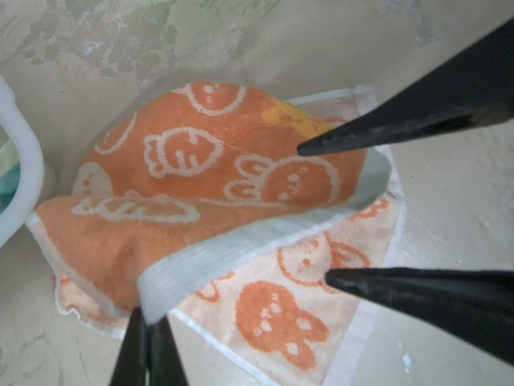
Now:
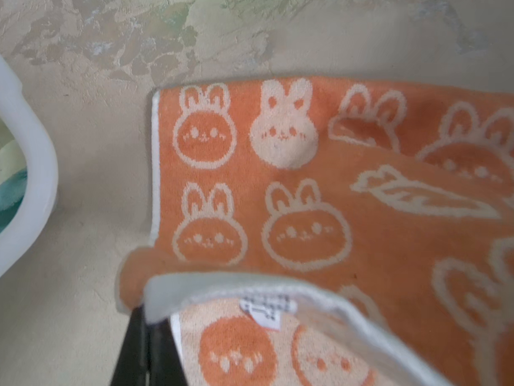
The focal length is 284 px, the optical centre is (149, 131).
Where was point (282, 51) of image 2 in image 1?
[254, 47]
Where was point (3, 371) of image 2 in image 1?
[17, 318]
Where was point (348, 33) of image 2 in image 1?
[315, 28]
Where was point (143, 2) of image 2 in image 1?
[128, 2]
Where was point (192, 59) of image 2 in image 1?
[172, 56]
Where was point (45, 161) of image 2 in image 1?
[32, 158]
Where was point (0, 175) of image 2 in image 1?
[3, 166]
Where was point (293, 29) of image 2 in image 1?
[265, 26]
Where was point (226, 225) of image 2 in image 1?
moved
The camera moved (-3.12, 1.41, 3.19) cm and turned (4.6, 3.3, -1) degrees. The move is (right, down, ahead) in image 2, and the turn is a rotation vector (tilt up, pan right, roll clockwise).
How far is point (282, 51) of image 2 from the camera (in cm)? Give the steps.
In image 1: (254, 47)
Lens distortion: small
Without the rotation = (254, 47) rotated by (-4.6, -3.3, 1) degrees = (235, 74)
Shift in x = 235 - 282 = -47 px
Pixels from centre = 235 - 149 = 86 px
Depth = (focal length * move right - pixels from centre * move ahead) / shift = (284 * (-3.12) - 86 * 3.19) / (-47) = (-886.08 - 274.34) / (-47) = -1160.42 / (-47) = 24.7 cm
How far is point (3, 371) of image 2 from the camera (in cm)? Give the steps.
In image 1: (17, 318)
Lens distortion: small, but non-square pixels can throw off triangulation
Depth: about 20.2 cm
